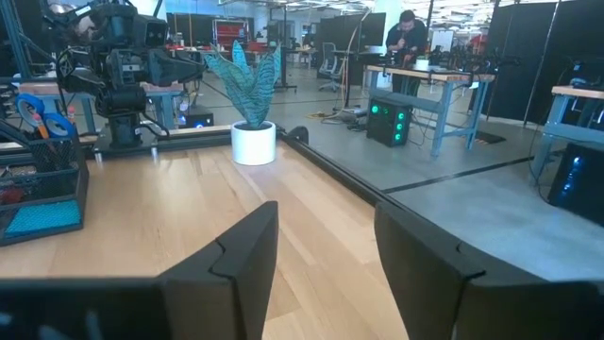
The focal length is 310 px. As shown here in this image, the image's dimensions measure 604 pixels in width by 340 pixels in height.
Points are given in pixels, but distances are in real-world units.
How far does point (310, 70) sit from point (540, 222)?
3.679m

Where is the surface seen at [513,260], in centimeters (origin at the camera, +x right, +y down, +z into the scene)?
(122.3, 52.0, 175.2)

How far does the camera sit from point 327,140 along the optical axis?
3.736m

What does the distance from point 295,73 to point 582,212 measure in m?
3.906

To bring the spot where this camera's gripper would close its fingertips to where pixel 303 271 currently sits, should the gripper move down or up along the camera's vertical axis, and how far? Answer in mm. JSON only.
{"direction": "down", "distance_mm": 99}

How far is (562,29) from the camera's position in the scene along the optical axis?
368.2 centimetres

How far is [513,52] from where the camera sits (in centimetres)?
401.8

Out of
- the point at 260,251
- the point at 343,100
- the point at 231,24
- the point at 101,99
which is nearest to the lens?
the point at 260,251

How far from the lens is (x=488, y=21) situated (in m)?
3.833

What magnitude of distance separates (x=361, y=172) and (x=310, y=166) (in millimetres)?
2251

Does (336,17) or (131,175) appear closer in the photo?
(131,175)

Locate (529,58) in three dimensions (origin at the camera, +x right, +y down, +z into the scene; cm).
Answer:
(298.2, -146.0, 396.6)

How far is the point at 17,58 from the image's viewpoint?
5.671 feet

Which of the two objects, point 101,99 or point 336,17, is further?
point 336,17

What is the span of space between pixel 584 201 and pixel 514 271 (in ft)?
9.987

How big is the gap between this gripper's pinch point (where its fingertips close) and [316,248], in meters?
0.298

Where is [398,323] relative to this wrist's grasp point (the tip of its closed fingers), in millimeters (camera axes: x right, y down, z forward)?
(82, 129, 183)

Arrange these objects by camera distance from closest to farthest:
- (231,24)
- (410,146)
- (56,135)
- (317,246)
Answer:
(317,246) < (56,135) < (410,146) < (231,24)

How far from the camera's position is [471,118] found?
3573mm

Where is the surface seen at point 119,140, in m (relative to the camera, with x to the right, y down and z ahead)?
(-0.398, -0.065, 0.665)

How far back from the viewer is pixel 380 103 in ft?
11.744

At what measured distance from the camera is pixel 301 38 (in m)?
4.551

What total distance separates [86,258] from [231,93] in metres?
0.373

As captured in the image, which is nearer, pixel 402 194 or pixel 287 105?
pixel 402 194

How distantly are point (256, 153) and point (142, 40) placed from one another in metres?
0.290

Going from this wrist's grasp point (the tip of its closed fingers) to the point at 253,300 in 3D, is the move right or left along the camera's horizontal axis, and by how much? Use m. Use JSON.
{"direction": "left", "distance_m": 0.022}

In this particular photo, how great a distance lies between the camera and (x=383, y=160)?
3.154 m
